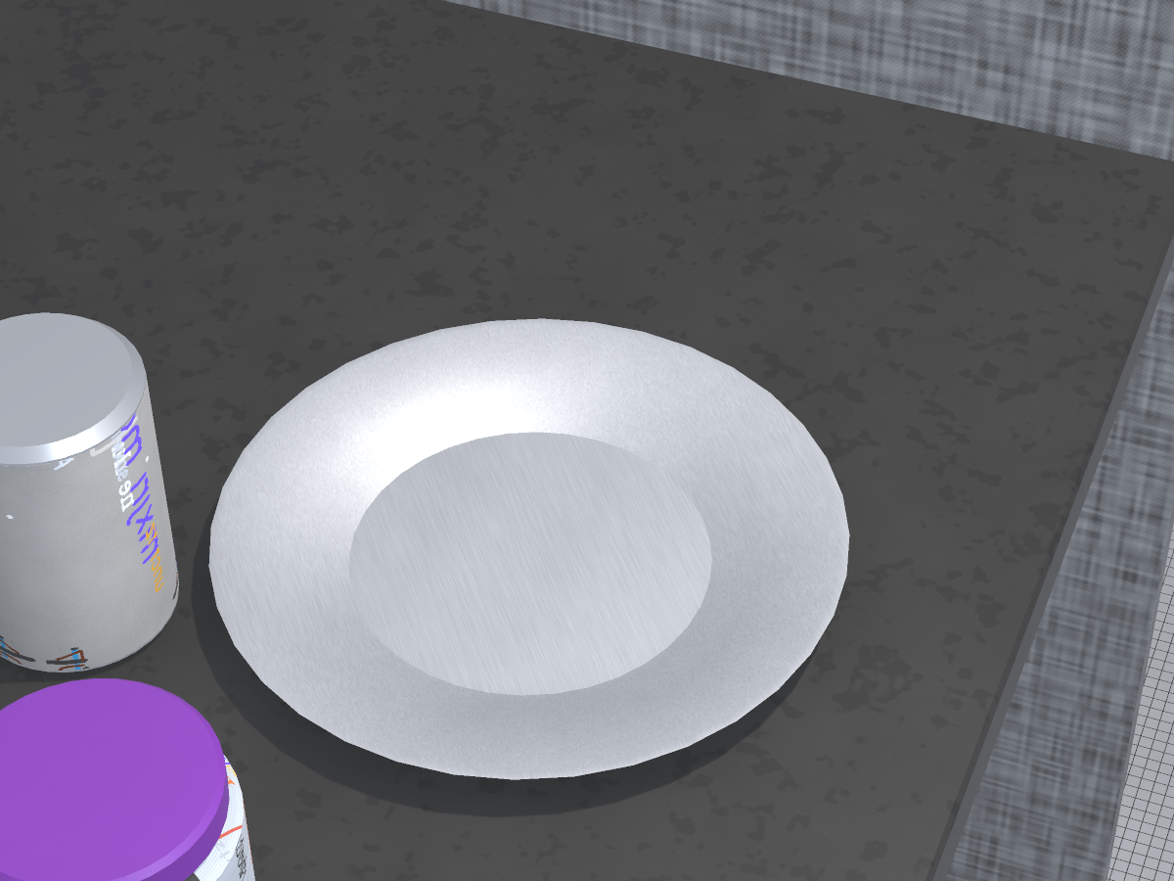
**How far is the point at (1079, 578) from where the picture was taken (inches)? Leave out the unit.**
58

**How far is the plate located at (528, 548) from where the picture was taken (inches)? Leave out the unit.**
41

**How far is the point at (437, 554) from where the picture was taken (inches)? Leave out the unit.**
41

